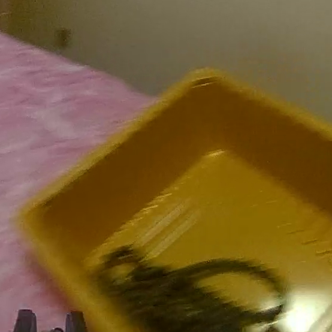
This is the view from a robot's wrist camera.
depth reading for the yellow tray at pixel (186, 115) = 372 mm.
range to the spot at (33, 275) = 307 mm.
real distance the spot at (154, 154) to the yellow tray at pixel (186, 115) = 44 mm.
farther from lens, the spot at (154, 154) or the spot at (100, 66) = The spot at (100, 66).
nearest pick (the spot at (21, 108), the spot at (104, 275)) = The spot at (104, 275).
depth of the spot at (3, 92) = 627 mm.
the spot at (212, 91) distance to camera = 372 mm.
